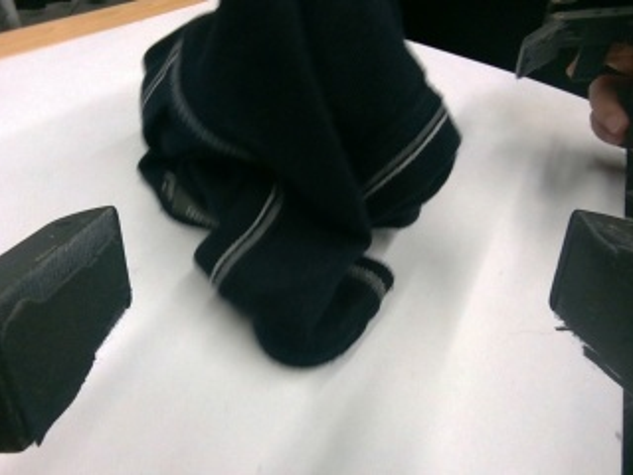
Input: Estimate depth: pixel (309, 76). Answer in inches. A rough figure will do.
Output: 6 in.
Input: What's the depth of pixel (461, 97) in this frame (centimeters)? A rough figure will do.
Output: 43 cm.
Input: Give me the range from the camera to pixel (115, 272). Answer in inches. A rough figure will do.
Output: 3 in.
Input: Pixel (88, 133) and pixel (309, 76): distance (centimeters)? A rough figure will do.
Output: 23 cm.
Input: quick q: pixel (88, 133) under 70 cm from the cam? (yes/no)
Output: Yes.
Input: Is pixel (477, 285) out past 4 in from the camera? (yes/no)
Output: Yes.
